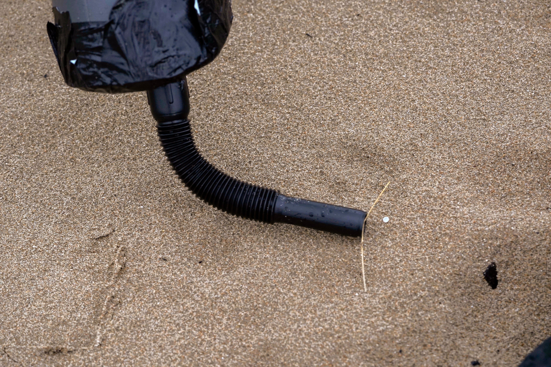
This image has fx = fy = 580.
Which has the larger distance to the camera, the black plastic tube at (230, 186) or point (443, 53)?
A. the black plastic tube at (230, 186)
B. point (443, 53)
B

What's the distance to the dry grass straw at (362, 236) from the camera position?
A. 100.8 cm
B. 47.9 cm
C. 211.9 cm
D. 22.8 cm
B

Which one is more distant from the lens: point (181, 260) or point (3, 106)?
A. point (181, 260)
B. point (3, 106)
B

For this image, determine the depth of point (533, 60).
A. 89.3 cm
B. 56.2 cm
B

